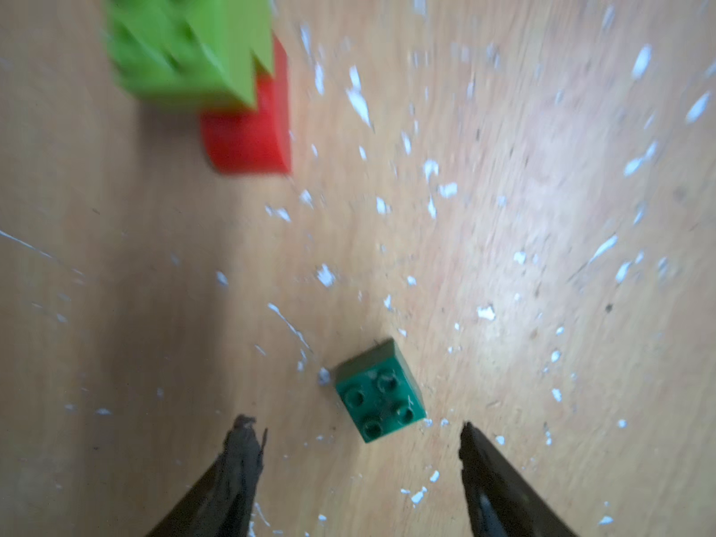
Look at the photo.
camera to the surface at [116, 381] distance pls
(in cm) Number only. 16.3
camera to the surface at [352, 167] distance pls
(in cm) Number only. 13.7
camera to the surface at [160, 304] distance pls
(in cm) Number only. 15.4
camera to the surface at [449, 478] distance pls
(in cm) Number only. 16.3
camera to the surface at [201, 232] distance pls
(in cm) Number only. 14.6
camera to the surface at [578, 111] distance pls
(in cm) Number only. 12.8
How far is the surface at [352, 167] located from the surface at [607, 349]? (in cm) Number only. 14.6
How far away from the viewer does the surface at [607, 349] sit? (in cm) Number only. 14.6
